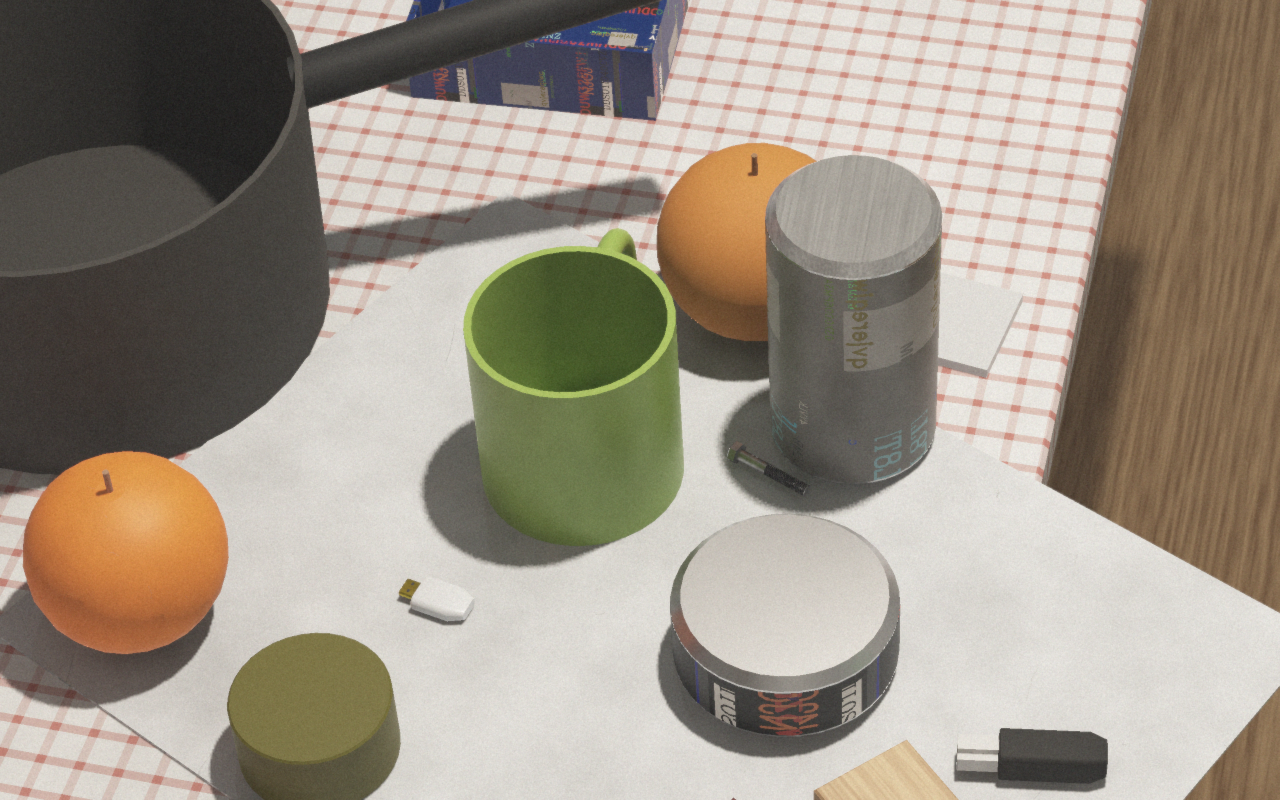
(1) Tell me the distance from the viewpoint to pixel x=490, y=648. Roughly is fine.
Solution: 1.2 metres
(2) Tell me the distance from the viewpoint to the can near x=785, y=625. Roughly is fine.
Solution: 1.2 metres
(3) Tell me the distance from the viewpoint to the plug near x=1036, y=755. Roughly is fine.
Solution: 1.1 metres
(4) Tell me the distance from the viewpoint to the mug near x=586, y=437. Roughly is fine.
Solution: 1.2 metres
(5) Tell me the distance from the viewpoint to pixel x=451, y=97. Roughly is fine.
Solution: 1.4 metres
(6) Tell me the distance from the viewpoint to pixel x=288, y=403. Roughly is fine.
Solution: 1.3 metres
